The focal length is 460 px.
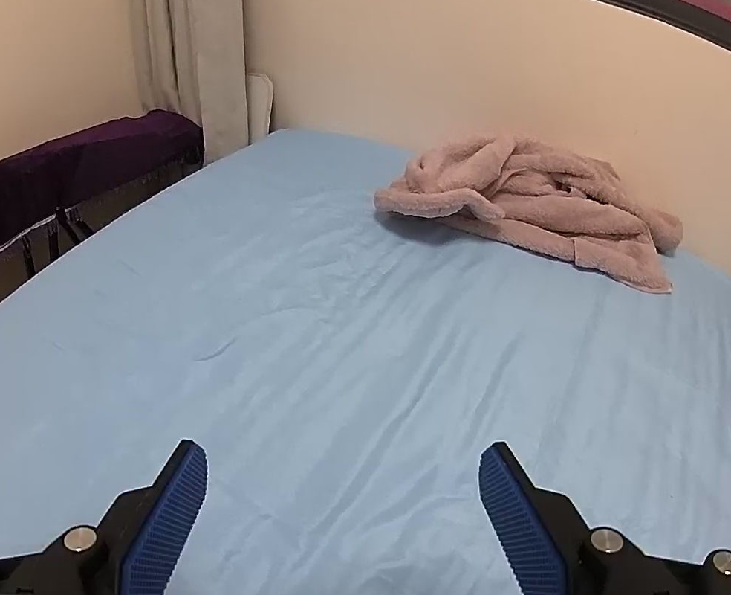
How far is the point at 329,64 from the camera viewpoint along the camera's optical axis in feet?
3.623

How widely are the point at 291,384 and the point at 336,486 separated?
0.153 meters

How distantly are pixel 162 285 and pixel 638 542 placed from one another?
77.9 cm

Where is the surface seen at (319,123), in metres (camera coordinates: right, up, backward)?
(-0.127, 0.497, -1.228)

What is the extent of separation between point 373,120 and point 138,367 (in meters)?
0.868

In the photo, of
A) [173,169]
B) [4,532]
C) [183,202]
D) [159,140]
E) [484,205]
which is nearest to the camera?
[4,532]

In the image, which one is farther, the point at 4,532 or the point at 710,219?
the point at 710,219

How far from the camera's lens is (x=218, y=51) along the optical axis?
1054 mm

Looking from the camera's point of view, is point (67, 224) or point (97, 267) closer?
point (97, 267)

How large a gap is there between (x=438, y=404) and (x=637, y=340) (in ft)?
1.202

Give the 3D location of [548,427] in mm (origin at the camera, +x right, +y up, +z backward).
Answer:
(229, -157, -519)

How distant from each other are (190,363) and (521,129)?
84.3 cm

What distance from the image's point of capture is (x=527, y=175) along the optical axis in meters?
0.819

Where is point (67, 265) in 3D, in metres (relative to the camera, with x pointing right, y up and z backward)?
(-0.581, 0.074, -0.757)

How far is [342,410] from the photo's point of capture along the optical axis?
1.756 ft

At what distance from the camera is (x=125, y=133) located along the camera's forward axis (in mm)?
1019

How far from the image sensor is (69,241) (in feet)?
3.383

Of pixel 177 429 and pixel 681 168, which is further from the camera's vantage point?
pixel 681 168

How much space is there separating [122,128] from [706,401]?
141.7cm

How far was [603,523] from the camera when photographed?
419 mm

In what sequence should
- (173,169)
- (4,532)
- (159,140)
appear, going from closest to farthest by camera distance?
1. (4,532)
2. (159,140)
3. (173,169)

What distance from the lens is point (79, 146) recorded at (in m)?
0.899

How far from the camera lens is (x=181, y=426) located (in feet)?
1.661
